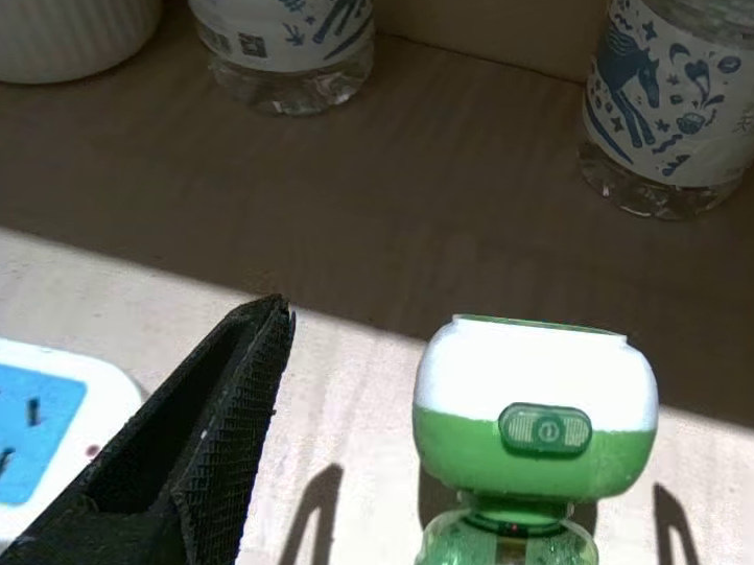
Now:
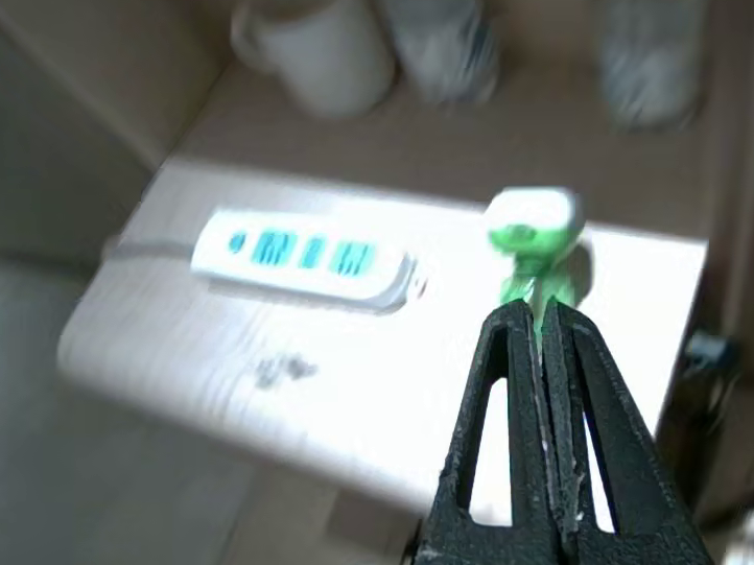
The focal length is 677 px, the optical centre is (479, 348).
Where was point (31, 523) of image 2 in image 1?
out of view
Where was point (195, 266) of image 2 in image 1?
out of view
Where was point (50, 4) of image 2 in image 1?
out of view
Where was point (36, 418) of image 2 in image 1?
out of view
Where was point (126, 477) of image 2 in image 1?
out of view
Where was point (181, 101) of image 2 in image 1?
out of view
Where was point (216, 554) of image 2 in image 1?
out of view
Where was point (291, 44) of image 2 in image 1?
out of view
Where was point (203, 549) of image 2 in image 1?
out of view
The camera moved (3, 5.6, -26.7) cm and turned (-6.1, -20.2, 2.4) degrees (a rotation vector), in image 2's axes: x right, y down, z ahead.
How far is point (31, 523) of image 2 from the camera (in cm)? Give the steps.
Same point in image 1: out of view, so can't triangulate
Depth: about 135.5 cm
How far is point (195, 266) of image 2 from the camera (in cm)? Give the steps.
Same point in image 1: out of view, so can't triangulate
Depth: about 51.2 cm
